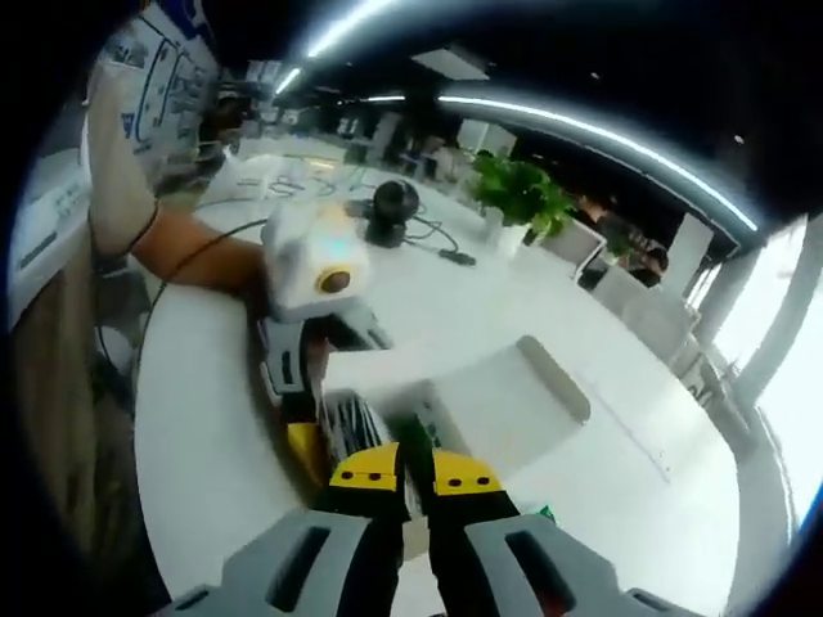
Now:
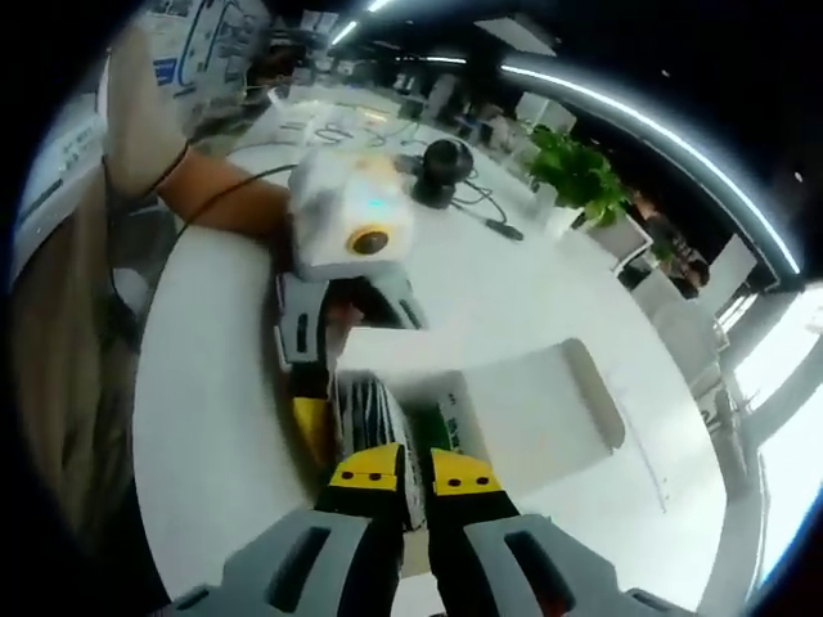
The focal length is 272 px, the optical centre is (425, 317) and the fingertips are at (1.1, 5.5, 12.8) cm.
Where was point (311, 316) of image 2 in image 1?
[293, 353]
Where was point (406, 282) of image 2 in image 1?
[371, 314]
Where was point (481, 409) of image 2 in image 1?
[455, 411]
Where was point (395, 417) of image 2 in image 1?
[379, 427]
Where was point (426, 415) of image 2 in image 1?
[406, 424]
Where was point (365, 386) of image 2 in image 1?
[349, 404]
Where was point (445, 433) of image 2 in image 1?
[426, 437]
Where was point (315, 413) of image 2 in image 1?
[308, 434]
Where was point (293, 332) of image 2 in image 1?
[279, 367]
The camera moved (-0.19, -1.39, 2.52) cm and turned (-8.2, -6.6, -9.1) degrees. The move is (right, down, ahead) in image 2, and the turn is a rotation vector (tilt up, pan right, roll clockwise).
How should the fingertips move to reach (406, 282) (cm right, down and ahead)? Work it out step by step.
Match in image 1: (371, 314)
Lens distortion: too large to triangulate
Depth by eye ≈ 21.9 cm
Right of the camera = (x - centre x) * depth / focal length = (406 - 425) * 21.9 / 272 = -1.5 cm
Down from the camera = (y - centre y) * depth / focal length = (282 - 317) * 21.9 / 272 = -2.8 cm
From the fingertips = (right, down, depth) - fingertips = (-1.5, -2.8, 21.9) - (1.1, 5.5, 12.8) = (-2.6, -8.3, 9.1) cm
Between the fingers? no
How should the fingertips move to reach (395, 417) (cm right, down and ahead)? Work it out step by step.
Match in image 1: (379, 427)
Lens distortion: small
Without the rotation = (379, 427) rotated by (8.2, 6.6, 9.1) degrees = (399, 377)
Shift in y = 377 - 417 = -40 px
Pixels from centre = 377 - 317 = 60 px
Depth = (focal length * move down - pixels from centre * move ahead) / shift = (272 * (-1.39) - 60 * 2.52) / (-40) = (-378.08 - 151.2) / (-40) = -529.28 / (-40) = 13.2 cm
Right of the camera ≈ -1.5 cm
Down from the camera ≈ 5.1 cm
From the fingertips = (right, down, depth) - fingertips = (-1.5, 5.1, 13.2) - (1.1, 5.5, 12.8) = (-2.6, -0.4, 0.4) cm
Between the fingers? maybe
